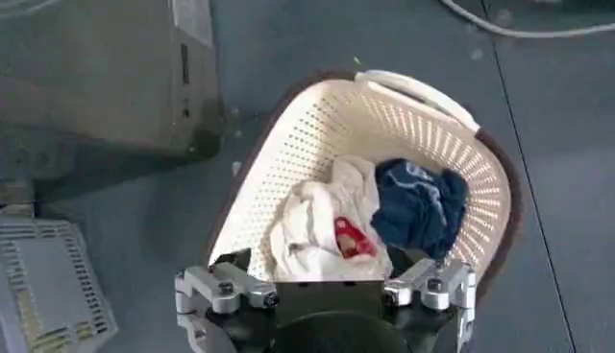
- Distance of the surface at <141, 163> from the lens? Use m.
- 0.683 metres.
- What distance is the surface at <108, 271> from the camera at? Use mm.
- 681 millimetres.
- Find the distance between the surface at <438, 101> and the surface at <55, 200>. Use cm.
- 84.8 centimetres.
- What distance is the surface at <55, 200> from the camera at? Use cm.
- 73.7 centimetres.
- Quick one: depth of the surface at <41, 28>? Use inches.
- 13.6 inches.
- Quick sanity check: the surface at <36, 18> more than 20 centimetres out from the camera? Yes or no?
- Yes.
